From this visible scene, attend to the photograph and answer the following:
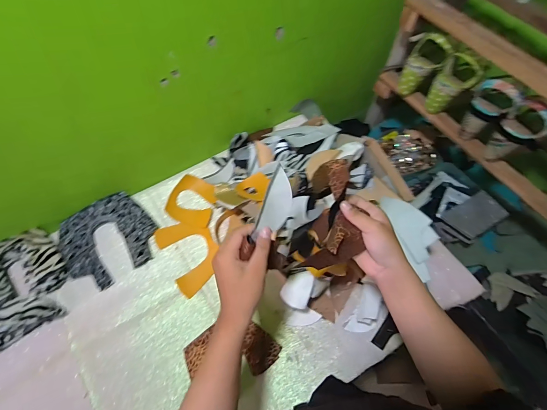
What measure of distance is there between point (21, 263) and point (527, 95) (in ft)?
3.570

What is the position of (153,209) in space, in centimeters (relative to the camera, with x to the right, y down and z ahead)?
(-29.1, 1.1, 74.0)

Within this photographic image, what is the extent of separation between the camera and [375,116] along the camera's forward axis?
1.018 m

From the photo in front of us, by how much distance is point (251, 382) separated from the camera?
58.2 cm

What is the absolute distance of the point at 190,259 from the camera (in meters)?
0.690

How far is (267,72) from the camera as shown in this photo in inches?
29.58

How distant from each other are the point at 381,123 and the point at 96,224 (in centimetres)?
92.1

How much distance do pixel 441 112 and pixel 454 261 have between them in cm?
35.5

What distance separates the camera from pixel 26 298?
595 millimetres

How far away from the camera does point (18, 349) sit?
59.7 centimetres

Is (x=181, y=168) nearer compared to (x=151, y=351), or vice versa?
(x=151, y=351)

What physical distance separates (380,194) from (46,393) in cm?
77.2

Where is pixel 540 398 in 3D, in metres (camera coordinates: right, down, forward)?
(0.611, 0.443, 0.699)

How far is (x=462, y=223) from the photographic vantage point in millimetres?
777

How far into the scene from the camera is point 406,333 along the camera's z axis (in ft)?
1.327

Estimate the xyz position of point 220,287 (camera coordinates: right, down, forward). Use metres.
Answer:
(-0.065, 0.100, 0.373)

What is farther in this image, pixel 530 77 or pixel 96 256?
pixel 96 256

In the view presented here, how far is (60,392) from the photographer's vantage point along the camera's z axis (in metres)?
0.568

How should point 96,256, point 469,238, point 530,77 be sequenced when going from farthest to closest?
1. point 469,238
2. point 96,256
3. point 530,77

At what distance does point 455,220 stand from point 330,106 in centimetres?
50.9

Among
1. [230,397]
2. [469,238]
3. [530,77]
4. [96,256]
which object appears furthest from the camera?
[469,238]

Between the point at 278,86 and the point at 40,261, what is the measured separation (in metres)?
0.670

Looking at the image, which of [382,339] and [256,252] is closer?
[256,252]
